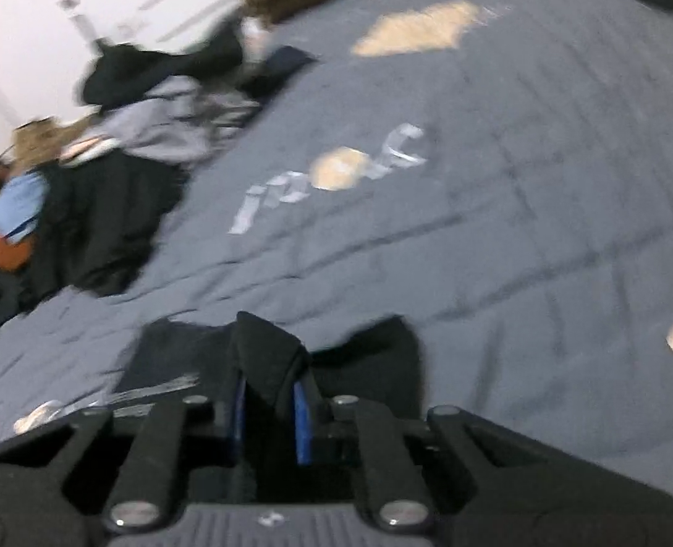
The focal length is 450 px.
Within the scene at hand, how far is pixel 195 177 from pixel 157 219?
106 millimetres

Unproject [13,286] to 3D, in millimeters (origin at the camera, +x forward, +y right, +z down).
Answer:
(596, -503, 21)

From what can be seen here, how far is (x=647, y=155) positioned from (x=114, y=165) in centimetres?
66.5

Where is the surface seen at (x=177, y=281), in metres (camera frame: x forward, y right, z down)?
(0.443, -0.159, 0.008)

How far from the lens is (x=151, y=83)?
65.9cm

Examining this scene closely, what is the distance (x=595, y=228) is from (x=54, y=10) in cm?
228.5

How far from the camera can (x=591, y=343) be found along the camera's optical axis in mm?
208

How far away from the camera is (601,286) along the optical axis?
225mm

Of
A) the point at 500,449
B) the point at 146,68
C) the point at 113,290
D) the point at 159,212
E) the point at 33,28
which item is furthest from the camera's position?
the point at 33,28

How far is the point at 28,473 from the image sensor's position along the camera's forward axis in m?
0.055

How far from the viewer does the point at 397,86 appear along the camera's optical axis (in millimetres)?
525

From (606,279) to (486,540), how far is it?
0.724 ft

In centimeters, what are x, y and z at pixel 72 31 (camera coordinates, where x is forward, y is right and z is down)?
(166.0, -117.9, -114.0)

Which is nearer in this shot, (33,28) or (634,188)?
(634,188)

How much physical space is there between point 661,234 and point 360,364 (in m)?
0.197

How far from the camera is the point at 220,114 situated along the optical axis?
0.674m

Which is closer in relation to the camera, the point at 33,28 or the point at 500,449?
the point at 500,449

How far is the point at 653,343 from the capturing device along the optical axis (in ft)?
0.616

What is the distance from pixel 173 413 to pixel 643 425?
0.638 ft

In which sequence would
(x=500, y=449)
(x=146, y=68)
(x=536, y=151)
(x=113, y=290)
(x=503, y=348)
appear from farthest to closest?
(x=146, y=68)
(x=113, y=290)
(x=536, y=151)
(x=503, y=348)
(x=500, y=449)

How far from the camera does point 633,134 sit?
0.280 metres

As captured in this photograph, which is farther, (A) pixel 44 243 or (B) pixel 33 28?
(B) pixel 33 28

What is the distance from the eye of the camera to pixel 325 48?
808mm
